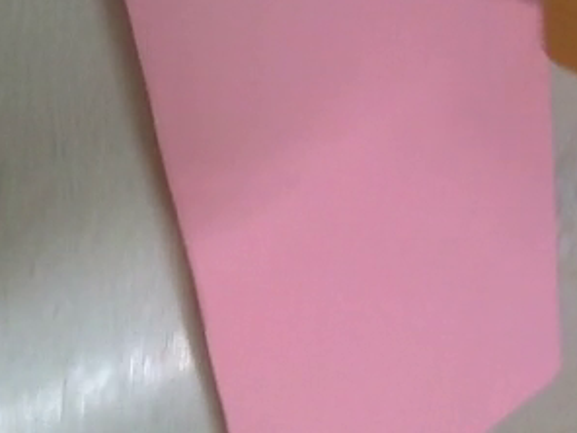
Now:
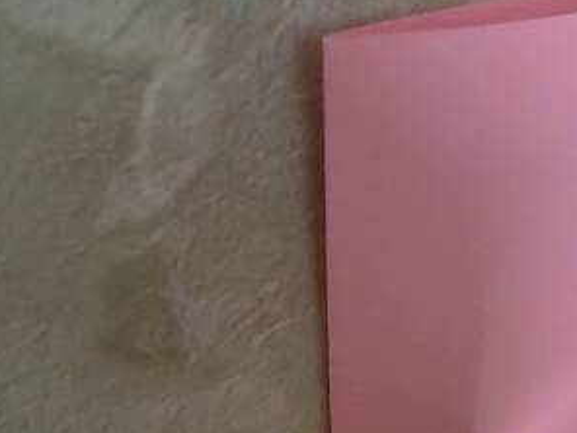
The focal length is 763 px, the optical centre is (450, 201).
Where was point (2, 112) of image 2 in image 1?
out of view
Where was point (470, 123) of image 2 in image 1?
out of view
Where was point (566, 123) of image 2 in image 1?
out of view
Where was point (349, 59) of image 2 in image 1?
out of view
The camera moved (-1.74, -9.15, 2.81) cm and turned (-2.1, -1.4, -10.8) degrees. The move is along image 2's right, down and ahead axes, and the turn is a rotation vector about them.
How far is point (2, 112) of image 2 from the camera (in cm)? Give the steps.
Same point in image 1: out of view, so can't triangulate
Estimated depth: about 4.8 cm
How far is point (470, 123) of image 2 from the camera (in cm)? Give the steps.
Same point in image 1: out of view, so can't triangulate
Estimated depth: about 7.1 cm
